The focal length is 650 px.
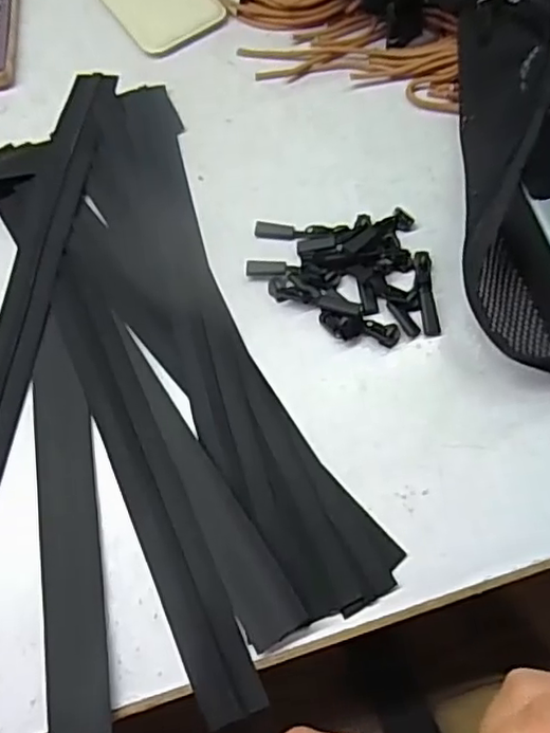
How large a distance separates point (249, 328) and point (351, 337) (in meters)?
0.06

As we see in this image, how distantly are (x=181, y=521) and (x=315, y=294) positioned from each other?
14.9 centimetres

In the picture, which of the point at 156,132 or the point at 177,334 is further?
the point at 156,132

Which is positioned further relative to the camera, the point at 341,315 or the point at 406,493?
the point at 341,315

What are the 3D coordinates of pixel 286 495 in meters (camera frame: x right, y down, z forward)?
(0.006, 0.067, 0.334)

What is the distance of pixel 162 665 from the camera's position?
1.013 feet

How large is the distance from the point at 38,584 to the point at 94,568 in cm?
3.0

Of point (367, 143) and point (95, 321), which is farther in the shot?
point (367, 143)

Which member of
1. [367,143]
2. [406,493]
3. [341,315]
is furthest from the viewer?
[367,143]

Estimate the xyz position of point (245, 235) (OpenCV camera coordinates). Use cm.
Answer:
(-1.8, -8.0, 39.7)

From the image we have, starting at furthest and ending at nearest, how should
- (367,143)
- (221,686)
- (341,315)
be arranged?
(367,143), (341,315), (221,686)

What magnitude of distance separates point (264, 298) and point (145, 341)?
0.243 ft

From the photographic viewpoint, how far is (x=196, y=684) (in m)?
0.30

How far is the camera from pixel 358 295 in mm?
378

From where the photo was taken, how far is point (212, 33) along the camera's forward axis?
0.46m

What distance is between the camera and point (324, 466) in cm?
34.4

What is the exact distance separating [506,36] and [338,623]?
1.120 ft

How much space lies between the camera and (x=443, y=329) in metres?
0.37

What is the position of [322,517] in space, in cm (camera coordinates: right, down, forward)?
(2.4, 7.7, 33.0)

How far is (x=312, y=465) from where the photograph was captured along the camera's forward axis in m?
0.34

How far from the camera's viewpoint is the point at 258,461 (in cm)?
34.0

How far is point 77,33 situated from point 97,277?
211mm

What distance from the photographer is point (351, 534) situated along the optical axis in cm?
32.8
